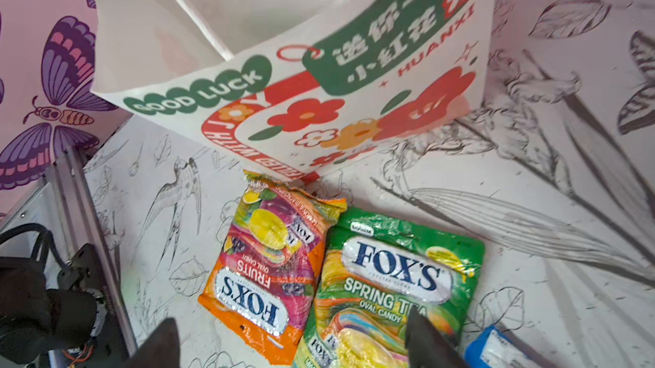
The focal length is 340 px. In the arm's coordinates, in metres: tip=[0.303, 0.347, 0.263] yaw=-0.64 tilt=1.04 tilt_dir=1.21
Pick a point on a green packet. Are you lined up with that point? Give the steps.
Green packet: at (397, 267)
Spot straight below the gripper: (415, 343)
Gap right in the image ~ -0.003 m
Gap up in the image ~ 0.055 m
Image right, in the arm's axes = (cos(yaw), sin(yaw)) = (cos(-0.64), sin(-0.64)) = (0.802, -0.597)
Image up, in the arm's axes = (-sin(yaw), cos(yaw)) = (0.597, 0.802)
Move = gap right * image right + gap up * image up = -0.003 * (0.802, -0.597) + 0.055 * (0.597, 0.802) = (0.030, 0.046) m
New position = tip + move = (0.303, 0.347) + (0.030, 0.046) = (0.333, 0.393) m
Distance to move = sqrt(0.030**2 + 0.046**2) = 0.055 m
Lined up (within 0.02 m)? 0.055 >= 0.02, so no
